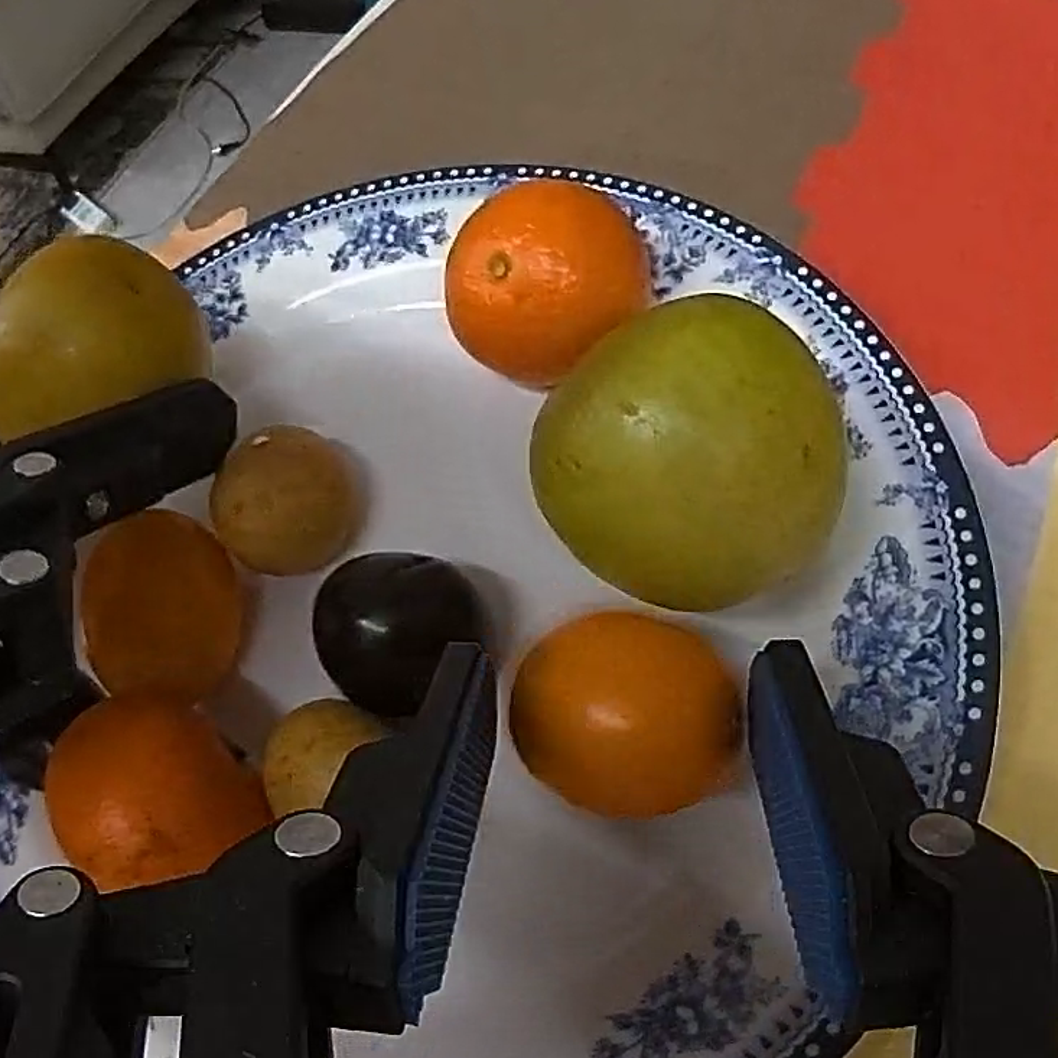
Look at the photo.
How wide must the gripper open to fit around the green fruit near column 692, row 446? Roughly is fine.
45mm
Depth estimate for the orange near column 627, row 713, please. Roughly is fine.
107mm
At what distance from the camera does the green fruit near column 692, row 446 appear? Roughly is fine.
120mm
